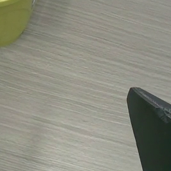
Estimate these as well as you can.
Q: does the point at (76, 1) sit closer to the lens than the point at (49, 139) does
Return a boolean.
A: false
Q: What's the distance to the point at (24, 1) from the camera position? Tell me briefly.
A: Somewhere near 13.6 in.
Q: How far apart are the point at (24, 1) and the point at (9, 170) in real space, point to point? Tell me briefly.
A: My estimate is 10.2 in.
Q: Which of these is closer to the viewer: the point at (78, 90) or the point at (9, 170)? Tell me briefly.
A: The point at (9, 170) is the nearer one.
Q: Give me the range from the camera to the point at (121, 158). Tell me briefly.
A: Somewhere near 17.5 in.
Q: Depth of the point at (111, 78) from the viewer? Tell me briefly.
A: Depth: 19.3 in.
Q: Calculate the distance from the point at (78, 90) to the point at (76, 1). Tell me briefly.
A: approx 8.0 in
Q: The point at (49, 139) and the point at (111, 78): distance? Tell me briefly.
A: I'd say 6.4 in.
